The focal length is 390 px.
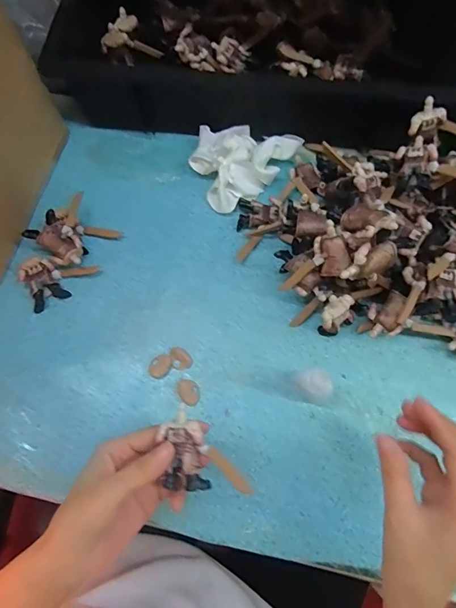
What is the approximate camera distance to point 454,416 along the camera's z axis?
372mm

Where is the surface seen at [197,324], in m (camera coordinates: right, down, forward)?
(-0.032, 0.021, 0.401)

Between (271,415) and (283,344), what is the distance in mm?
71

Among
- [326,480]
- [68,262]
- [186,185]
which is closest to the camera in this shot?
[326,480]

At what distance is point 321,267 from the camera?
35.9 centimetres

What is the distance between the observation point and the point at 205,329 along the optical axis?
39.9 cm

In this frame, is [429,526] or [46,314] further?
[46,314]

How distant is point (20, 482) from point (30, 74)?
1.281 ft

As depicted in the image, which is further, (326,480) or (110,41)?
(110,41)

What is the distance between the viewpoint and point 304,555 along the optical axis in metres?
0.339

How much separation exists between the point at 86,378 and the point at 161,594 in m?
0.223

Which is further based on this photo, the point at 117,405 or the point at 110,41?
the point at 110,41

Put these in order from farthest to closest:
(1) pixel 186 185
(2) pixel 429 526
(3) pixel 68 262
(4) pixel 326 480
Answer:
(1) pixel 186 185
(3) pixel 68 262
(4) pixel 326 480
(2) pixel 429 526

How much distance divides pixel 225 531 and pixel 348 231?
288 mm

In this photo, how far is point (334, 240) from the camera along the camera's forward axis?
34.4 cm

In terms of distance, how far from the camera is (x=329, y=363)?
389mm

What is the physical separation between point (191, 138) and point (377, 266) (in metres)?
0.283

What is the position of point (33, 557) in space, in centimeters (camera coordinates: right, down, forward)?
(-12.9, 16.7, 25.7)

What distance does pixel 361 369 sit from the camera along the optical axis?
38.9 centimetres

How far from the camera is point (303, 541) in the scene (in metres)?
0.343

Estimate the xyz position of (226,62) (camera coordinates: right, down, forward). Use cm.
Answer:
(-0.2, -29.4, 47.3)

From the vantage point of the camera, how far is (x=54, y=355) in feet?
1.282

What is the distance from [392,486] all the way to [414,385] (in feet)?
0.515
